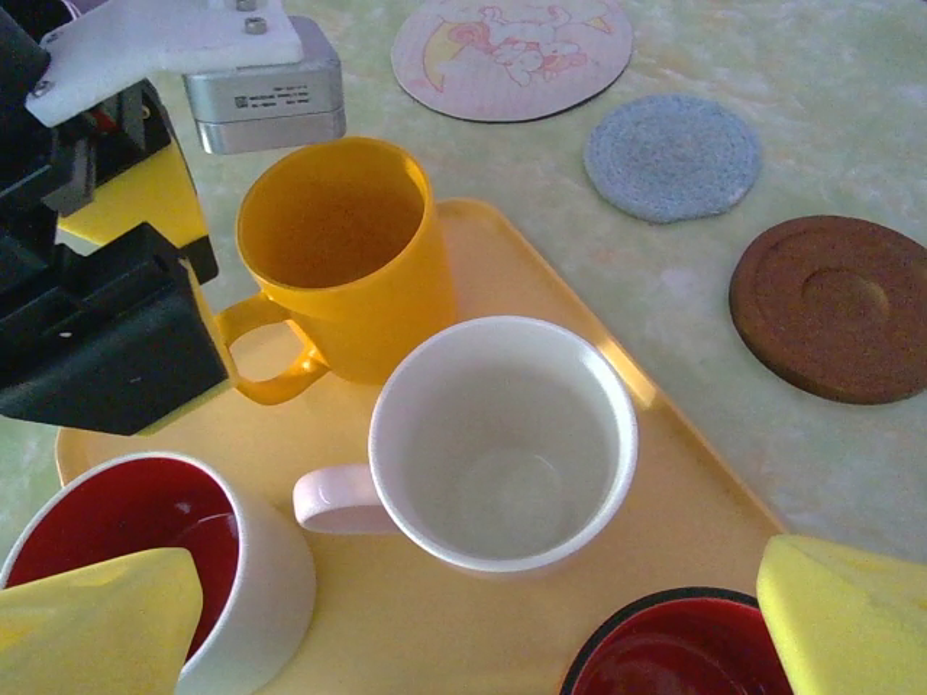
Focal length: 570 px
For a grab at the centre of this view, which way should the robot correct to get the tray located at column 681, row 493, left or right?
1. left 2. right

2.

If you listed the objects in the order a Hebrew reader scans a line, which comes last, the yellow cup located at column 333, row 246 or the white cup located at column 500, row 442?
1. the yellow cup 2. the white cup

1.

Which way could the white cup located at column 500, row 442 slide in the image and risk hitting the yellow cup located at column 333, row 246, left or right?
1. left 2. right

1.

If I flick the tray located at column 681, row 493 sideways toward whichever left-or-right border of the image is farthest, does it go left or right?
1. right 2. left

2.

